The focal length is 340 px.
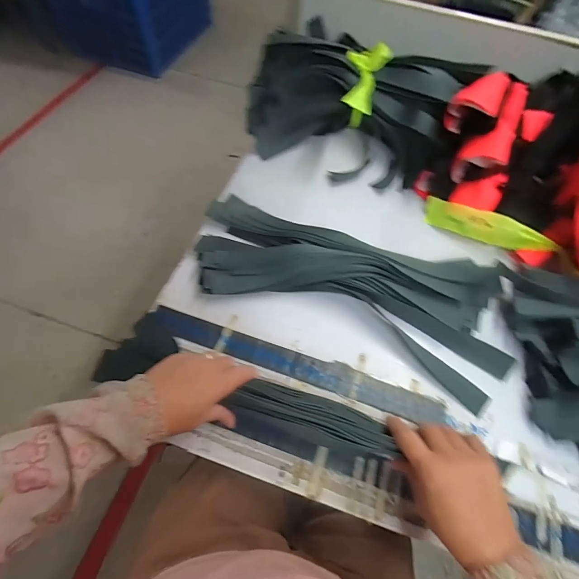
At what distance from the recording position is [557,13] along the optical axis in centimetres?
133.0

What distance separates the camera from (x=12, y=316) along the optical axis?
1.38 m

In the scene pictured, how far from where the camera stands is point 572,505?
432 millimetres

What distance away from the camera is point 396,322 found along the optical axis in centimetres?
53.7

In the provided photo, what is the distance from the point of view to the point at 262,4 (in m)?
2.25

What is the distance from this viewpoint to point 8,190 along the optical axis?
1456mm

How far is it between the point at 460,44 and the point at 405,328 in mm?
604

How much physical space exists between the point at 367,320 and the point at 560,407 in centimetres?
27.9

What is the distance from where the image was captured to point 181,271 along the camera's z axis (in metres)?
0.55

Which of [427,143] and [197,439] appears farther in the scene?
[427,143]

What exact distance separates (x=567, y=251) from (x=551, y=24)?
1338 millimetres

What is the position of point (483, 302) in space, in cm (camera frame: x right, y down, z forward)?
(31.9, 2.1, 55.7)

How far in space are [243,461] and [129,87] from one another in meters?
1.89

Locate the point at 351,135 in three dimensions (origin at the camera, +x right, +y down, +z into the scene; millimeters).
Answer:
(139, -344, 757)

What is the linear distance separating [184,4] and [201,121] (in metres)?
0.61

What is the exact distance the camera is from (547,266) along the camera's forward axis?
1.967ft

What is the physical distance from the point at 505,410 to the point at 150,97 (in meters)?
2.06

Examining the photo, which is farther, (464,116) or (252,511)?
(464,116)

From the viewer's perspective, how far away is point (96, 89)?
164.9 centimetres

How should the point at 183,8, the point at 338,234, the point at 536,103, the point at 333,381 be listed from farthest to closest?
the point at 183,8 > the point at 536,103 > the point at 338,234 > the point at 333,381

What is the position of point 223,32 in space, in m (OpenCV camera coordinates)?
(-0.445, -1.723, 2.278)

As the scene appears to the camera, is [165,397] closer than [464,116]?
Yes

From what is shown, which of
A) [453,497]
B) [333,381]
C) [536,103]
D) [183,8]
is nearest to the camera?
[453,497]
